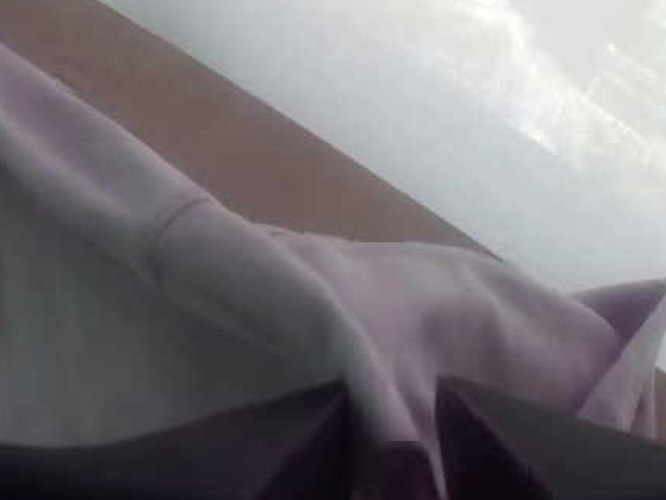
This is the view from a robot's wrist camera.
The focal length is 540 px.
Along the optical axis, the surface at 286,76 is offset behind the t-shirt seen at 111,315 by 43.3 cm.
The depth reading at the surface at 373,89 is 52.4 cm.
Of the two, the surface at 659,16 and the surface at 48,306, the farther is the surface at 659,16.
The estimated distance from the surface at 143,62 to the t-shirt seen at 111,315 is 14.2 cm.
